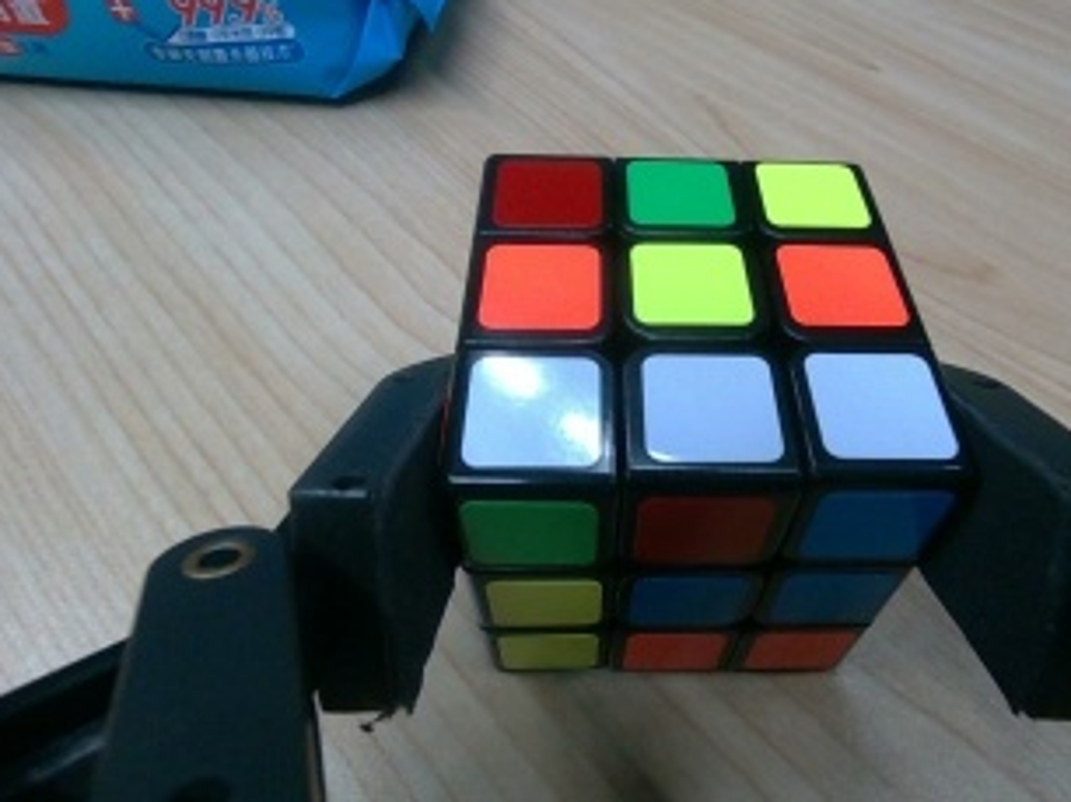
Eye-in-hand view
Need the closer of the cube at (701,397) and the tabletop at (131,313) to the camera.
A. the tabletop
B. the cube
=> B.
